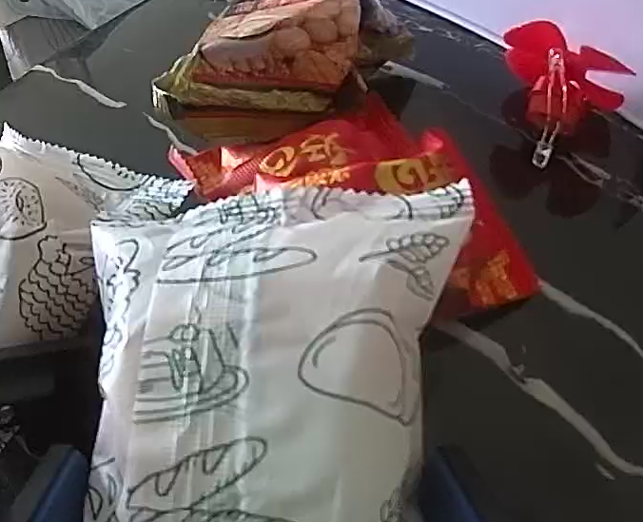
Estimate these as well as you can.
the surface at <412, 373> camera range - 0.103 metres
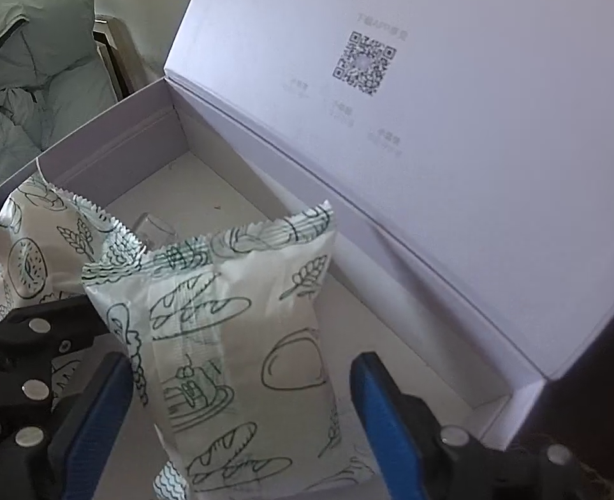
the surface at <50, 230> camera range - 0.134 metres
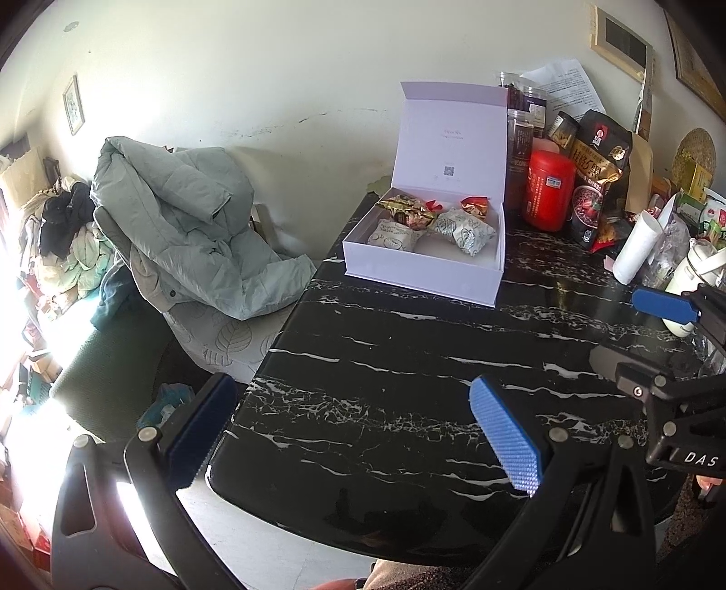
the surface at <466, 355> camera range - 0.297 metres
